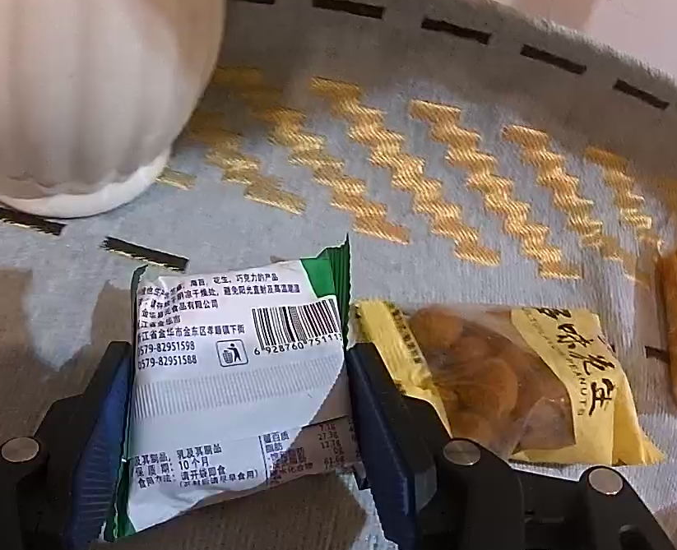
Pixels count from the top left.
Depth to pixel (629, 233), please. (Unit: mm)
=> 202mm
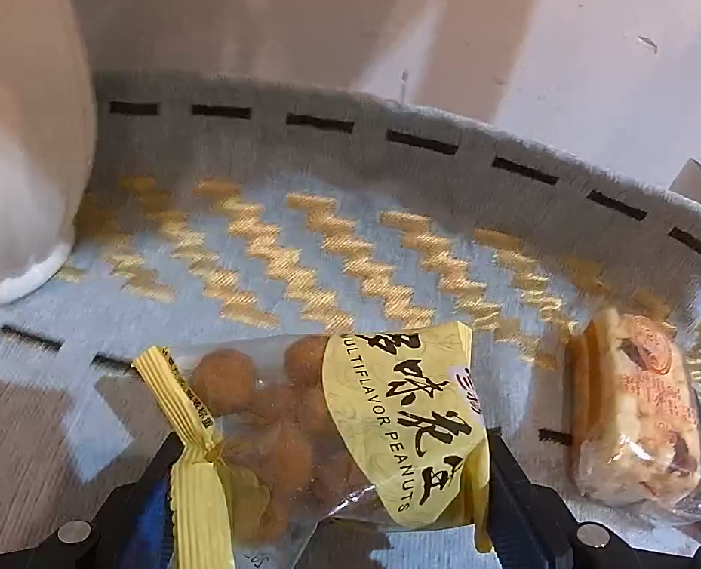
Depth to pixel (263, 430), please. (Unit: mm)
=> 101mm
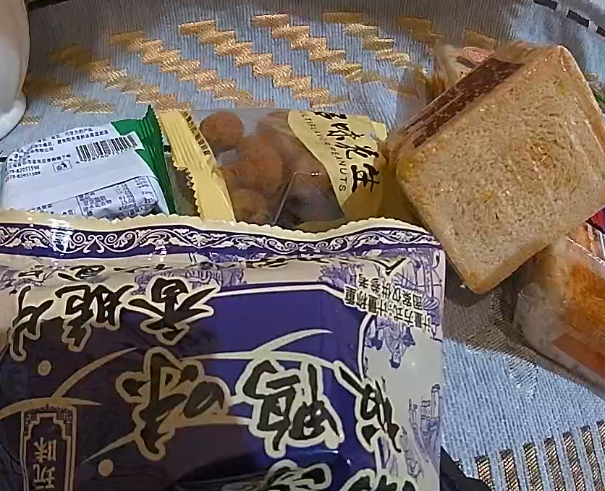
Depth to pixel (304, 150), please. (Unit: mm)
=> 148mm
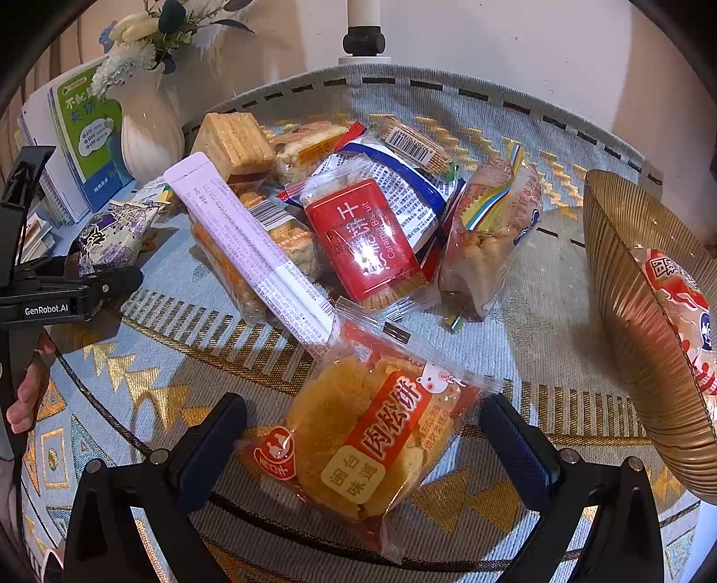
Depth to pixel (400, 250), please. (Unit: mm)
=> 129mm
